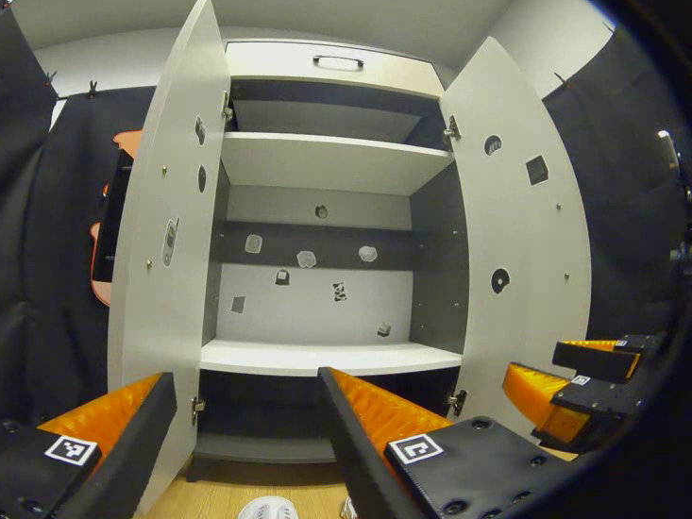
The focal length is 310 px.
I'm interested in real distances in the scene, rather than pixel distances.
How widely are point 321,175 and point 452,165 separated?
0.312m

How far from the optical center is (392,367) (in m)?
0.485

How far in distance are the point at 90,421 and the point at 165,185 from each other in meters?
0.240

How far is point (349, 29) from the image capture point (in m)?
1.560

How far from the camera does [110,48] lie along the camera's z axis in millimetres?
1017

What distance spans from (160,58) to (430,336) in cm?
196.5

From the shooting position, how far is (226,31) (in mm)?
1428

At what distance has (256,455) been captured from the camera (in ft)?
1.332

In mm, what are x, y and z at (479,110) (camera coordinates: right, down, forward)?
(266, -280, 445)

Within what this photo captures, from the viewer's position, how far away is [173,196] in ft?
0.849

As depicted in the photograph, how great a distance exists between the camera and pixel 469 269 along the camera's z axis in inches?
21.08

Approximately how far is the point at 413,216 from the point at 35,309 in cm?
118.9

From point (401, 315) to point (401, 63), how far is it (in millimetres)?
727

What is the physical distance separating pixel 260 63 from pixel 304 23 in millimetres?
1658

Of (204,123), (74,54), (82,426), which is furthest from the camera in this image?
(74,54)

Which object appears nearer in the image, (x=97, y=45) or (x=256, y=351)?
(x=256, y=351)

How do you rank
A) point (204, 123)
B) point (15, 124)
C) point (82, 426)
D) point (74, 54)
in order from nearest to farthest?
point (82, 426), point (204, 123), point (15, 124), point (74, 54)

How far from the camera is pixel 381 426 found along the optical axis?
0.101 m

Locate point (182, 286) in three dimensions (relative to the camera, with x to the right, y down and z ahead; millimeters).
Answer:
(-184, 38, 308)

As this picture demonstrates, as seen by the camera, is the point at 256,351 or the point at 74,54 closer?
the point at 256,351

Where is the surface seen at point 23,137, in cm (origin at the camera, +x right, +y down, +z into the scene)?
(-97.7, -44.7, 45.2)

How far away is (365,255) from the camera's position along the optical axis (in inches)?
31.20

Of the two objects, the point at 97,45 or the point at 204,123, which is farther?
the point at 97,45
